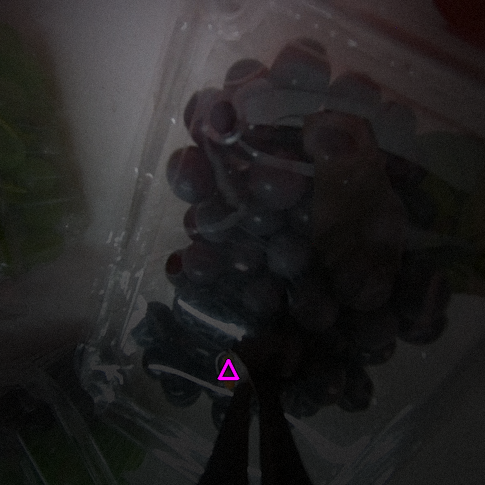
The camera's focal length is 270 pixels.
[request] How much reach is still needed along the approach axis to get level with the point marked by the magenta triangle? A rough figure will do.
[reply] 5 millimetres.
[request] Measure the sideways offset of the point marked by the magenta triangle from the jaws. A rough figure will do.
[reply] Left: 11 millimetres.
